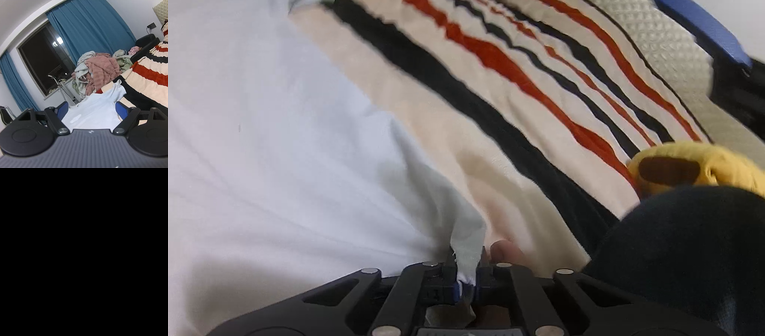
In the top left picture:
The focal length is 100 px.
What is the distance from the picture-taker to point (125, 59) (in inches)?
53.85

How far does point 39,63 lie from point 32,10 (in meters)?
1.24

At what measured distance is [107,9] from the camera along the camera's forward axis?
1.63 m

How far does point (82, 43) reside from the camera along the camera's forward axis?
179.1 centimetres

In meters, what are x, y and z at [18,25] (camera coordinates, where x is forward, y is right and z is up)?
(1.449, -1.481, 1.256)

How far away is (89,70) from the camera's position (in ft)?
4.62

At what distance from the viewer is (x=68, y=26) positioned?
5.646ft

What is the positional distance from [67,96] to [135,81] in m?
1.44

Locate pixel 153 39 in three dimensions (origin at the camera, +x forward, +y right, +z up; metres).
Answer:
(1.172, 1.151, 0.747)

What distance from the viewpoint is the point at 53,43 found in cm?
196.2

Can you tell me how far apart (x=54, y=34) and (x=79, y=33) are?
62.1cm

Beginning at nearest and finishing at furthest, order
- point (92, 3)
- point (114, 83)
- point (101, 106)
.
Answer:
1. point (101, 106)
2. point (114, 83)
3. point (92, 3)

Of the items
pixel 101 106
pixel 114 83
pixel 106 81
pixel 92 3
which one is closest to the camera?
pixel 101 106

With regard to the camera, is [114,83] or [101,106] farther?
[114,83]

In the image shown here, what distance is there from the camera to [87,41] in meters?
1.79

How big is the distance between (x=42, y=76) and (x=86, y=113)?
70.03 inches

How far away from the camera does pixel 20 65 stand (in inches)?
75.45

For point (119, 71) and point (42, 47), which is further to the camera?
point (42, 47)

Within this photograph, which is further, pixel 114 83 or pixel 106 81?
pixel 106 81

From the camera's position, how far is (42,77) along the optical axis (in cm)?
207.3

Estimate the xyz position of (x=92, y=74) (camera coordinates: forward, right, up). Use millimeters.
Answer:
(1422, 123, 140)

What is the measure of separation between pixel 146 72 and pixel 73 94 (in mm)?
1484

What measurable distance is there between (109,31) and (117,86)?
61.62 inches
